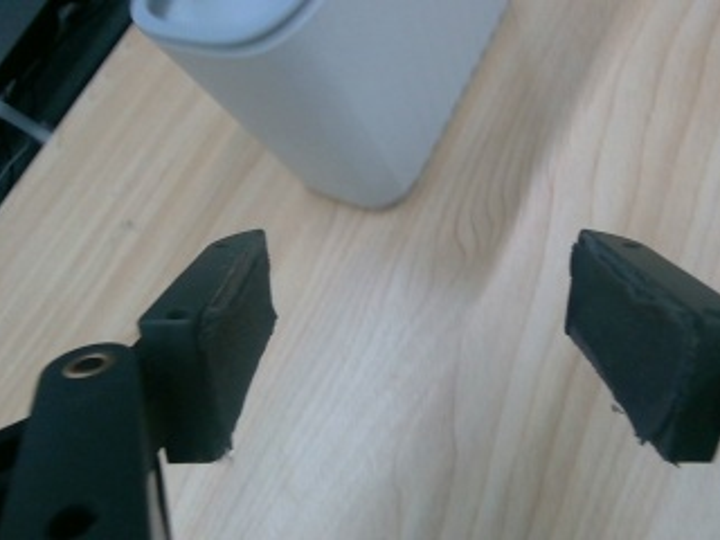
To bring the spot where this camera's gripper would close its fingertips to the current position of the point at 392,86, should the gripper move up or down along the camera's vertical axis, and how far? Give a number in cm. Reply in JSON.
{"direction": "up", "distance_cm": 7.0}

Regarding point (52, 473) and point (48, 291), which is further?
point (48, 291)

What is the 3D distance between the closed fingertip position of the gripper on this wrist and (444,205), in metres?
0.117

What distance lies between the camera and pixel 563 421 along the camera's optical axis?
0.566ft

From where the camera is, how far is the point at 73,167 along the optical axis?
0.345m

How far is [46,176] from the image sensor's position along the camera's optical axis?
35.4 cm

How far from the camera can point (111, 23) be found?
1.644 metres

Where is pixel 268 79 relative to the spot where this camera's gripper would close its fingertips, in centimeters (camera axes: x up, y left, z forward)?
(6.0, 4.3, 3.9)

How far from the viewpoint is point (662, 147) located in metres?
0.191

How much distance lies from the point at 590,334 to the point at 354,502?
5.24 inches

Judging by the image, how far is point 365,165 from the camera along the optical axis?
19.8 centimetres

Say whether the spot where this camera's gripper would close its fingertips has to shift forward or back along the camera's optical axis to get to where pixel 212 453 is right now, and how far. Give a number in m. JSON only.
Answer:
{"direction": "back", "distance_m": 0.031}

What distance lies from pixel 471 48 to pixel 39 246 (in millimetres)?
295

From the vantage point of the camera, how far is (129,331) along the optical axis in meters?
0.270

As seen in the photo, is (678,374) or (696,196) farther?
(696,196)

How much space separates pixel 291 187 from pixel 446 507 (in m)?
0.169

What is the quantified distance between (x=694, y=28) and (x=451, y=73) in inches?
4.18

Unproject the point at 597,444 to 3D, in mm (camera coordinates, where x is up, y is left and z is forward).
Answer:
(-61, -83, 166)

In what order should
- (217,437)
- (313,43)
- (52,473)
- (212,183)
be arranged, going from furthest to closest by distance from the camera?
(212,183)
(313,43)
(217,437)
(52,473)

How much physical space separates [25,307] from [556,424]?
1.027ft

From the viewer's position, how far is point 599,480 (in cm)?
16.2

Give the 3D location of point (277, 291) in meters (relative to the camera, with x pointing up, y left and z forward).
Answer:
(-0.010, 0.039, 0.241)

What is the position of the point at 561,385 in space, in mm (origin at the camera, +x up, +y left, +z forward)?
(-43, -75, 177)

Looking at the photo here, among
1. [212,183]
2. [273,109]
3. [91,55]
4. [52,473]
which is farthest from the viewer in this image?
[91,55]

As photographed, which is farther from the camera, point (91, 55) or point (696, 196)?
point (91, 55)

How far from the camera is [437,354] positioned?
200 mm

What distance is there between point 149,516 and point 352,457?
0.158m
